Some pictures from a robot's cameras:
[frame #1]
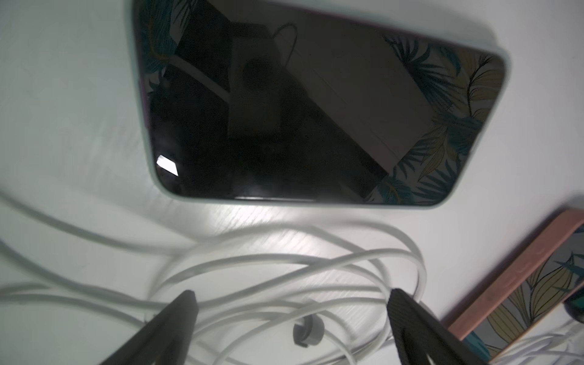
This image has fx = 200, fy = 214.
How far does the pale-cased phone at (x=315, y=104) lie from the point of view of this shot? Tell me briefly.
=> 8.5 centimetres or so.
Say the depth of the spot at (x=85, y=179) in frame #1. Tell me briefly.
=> Depth: 8.8 centimetres.
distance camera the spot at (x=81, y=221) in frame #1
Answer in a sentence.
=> The spot at (x=81, y=221) in frame #1 sits about 9.5 centimetres away.
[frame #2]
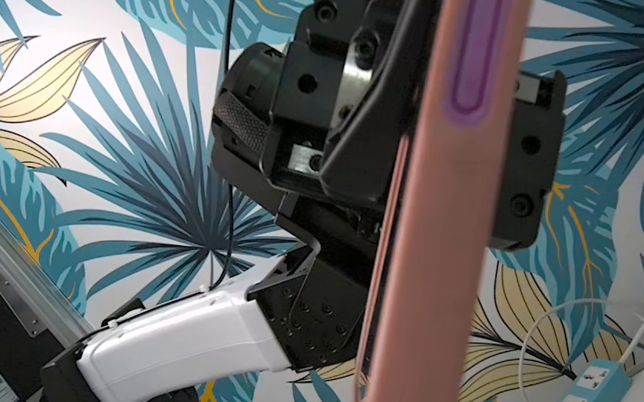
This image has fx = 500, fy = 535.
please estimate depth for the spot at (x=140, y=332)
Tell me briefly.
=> 38.9 centimetres, roughly.
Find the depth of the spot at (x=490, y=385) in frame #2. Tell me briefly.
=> 70.4 centimetres or so.
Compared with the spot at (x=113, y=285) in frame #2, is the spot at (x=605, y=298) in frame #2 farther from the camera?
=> No
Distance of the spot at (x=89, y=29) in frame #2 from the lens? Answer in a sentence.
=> Its depth is about 70.2 centimetres.
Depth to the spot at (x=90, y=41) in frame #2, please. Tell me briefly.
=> About 70.4 centimetres.
